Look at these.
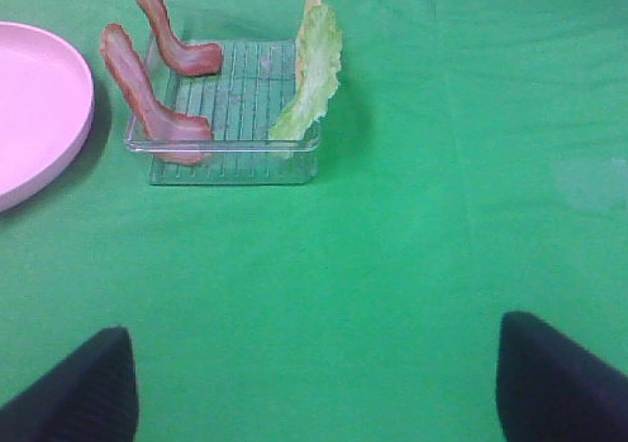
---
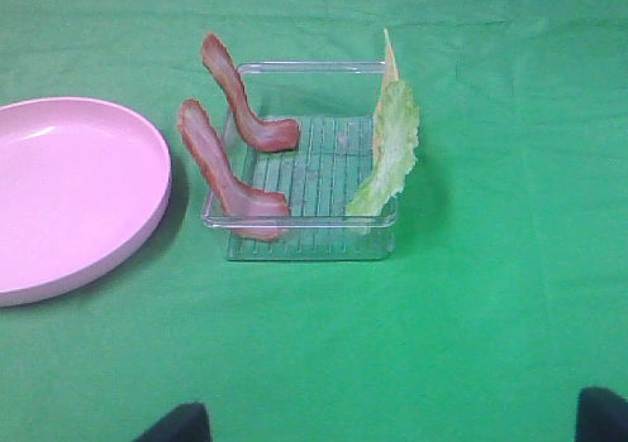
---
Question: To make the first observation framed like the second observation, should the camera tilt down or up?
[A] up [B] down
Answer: A

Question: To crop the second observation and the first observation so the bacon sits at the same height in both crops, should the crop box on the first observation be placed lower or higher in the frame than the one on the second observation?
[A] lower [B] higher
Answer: B

